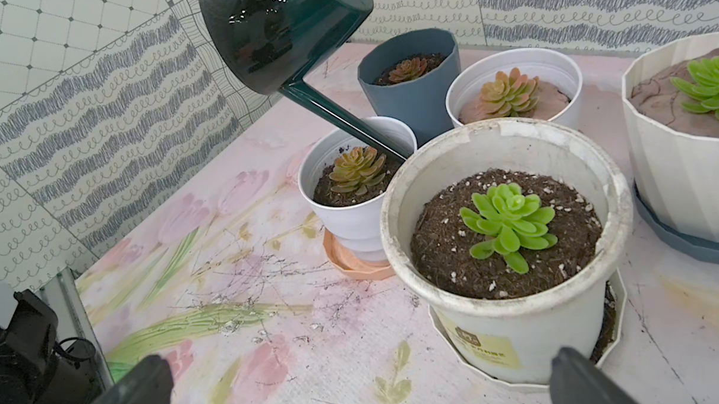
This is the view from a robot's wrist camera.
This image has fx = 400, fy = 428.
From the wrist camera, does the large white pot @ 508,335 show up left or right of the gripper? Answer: Right
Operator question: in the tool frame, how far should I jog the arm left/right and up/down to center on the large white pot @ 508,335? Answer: Right by 9.8 centimeters, then down by 13.0 centimeters
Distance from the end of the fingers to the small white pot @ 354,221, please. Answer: 28.2 centimeters
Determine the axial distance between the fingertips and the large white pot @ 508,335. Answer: 11.7 centimeters
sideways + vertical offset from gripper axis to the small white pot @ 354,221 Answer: Left by 0.3 centimeters, then down by 14.2 centimeters
